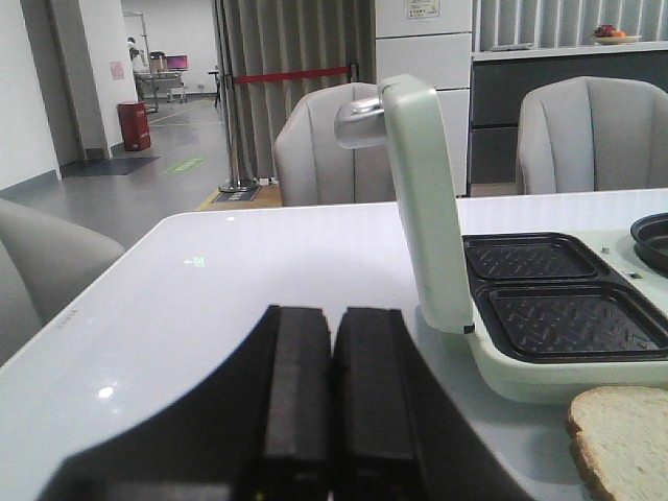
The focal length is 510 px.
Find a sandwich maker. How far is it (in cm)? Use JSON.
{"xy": [555, 326], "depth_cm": 40.4}
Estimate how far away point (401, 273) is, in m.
0.643
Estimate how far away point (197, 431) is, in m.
0.072
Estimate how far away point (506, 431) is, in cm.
37.2
